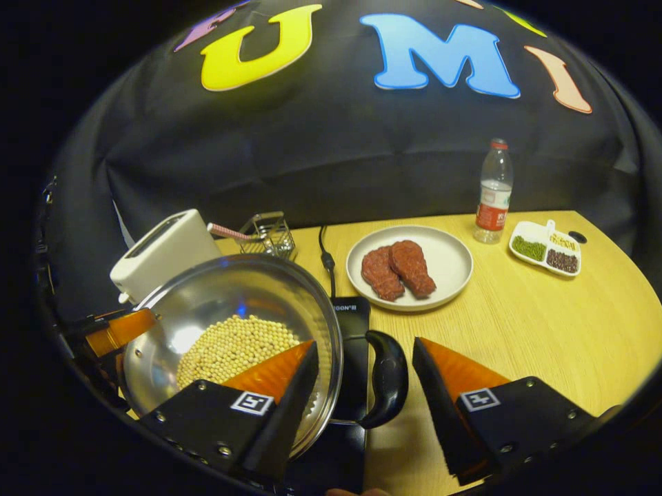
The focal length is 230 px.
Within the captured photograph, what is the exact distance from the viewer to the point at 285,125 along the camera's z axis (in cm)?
38.7

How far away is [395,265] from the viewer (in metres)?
0.332

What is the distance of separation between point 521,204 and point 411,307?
472 mm

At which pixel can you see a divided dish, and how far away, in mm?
(543,238), 296 mm

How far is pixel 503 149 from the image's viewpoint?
0.259 m

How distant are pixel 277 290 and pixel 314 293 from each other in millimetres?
63

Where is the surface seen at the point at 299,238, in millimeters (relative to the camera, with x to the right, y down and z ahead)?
(-75, -25, 522)

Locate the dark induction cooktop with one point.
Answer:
(352, 331)

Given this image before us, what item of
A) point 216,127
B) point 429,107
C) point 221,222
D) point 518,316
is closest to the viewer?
point 518,316

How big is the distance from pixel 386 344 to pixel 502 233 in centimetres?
38.8

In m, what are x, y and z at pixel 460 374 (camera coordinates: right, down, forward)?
(0.061, 0.072, 0.078)

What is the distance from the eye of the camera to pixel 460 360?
0.091 meters

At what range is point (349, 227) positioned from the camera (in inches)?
20.62

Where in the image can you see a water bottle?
(492, 193)

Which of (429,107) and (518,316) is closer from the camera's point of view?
(518,316)

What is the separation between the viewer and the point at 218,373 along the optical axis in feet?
0.572

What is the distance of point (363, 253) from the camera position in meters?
0.388

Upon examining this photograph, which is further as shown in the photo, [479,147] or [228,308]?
[479,147]

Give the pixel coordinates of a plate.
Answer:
[454,265]

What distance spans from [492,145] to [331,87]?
0.336 meters

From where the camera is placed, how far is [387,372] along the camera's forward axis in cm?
11.1
